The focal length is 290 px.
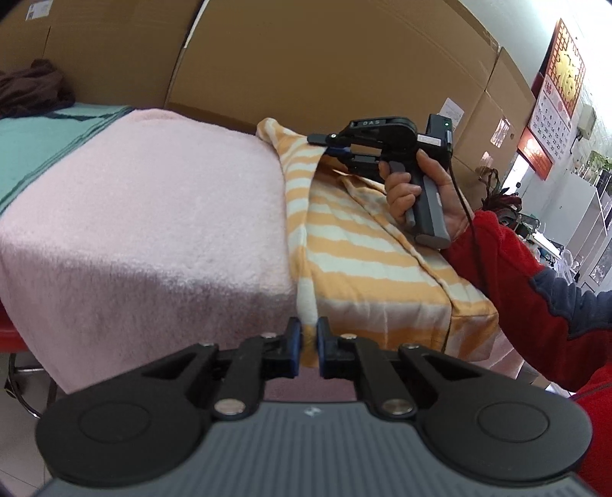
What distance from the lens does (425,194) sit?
0.314m

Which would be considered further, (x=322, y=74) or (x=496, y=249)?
(x=322, y=74)

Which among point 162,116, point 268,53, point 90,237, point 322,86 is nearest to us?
point 90,237

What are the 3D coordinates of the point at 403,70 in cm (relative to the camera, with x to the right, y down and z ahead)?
(19.5, -40.5, 51.2)

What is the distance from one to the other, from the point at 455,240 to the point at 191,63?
539 millimetres

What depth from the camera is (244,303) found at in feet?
0.535

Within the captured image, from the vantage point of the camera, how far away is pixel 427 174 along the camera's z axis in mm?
323

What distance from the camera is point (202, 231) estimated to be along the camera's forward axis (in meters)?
0.191

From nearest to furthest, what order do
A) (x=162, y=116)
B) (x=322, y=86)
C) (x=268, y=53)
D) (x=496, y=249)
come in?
1. (x=496, y=249)
2. (x=162, y=116)
3. (x=268, y=53)
4. (x=322, y=86)

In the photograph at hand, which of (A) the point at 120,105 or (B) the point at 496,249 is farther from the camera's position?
(A) the point at 120,105

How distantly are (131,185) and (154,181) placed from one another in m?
0.025

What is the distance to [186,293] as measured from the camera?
0.149 meters

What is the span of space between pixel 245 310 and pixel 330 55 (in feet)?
1.736

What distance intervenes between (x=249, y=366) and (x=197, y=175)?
237 millimetres

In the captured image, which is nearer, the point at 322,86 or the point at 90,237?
the point at 90,237

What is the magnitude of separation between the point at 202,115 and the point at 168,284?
1.553 feet

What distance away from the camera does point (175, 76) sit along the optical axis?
0.425 metres

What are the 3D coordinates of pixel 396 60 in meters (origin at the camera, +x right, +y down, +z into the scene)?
(0.177, -0.418, 0.496)

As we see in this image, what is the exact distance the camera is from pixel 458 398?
2.33 inches

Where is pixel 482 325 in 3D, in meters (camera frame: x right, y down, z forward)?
(0.181, 0.077, 0.264)

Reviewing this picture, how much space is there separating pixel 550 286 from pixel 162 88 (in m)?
0.713

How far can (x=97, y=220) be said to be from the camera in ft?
0.485

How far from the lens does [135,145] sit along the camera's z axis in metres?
0.268
